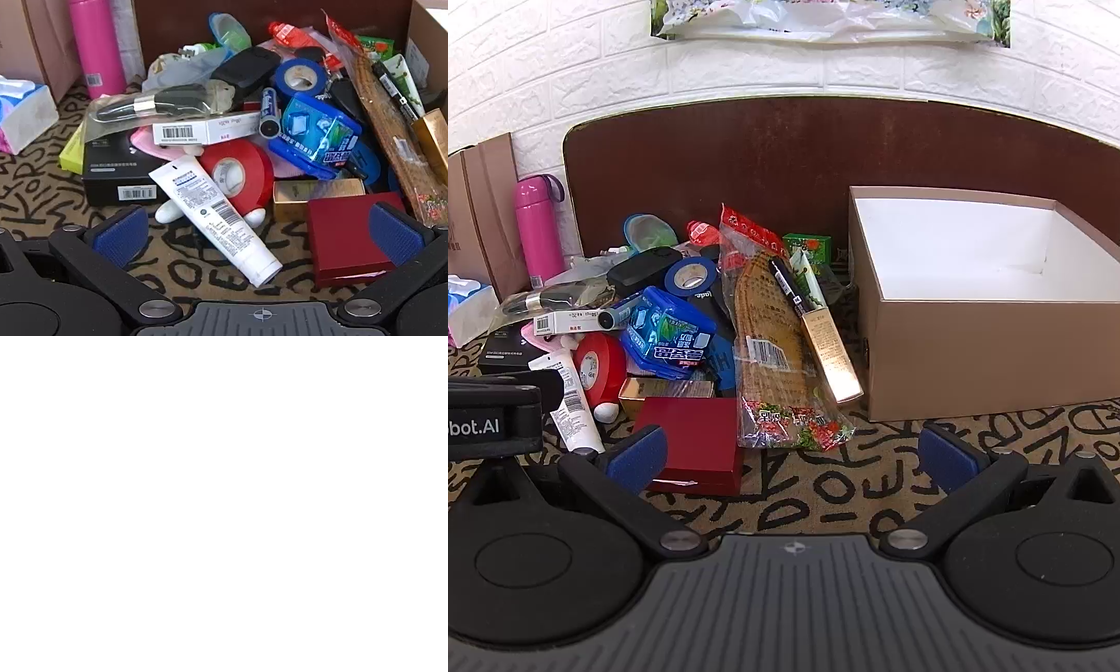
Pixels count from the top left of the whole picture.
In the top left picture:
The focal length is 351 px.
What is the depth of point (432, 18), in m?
0.378
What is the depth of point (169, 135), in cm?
28.8
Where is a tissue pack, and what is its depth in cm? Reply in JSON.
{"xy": [7, 114], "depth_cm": 35.7}
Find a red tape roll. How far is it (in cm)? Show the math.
Pixel: (239, 175)
Edges: (220, 187), (265, 153)
Span in pixels = √((265 − 220)² + (187 − 153)²) = 56 px
Physical span ≈ 5.1 cm
Depth = focal length × physical span / span in pixels = 351 × 5.1 / 56 = 32.0 cm
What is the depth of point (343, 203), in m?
0.279
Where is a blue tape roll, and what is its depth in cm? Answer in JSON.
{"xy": [300, 78], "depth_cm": 37.9}
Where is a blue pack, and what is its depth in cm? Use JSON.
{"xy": [318, 133], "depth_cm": 27.5}
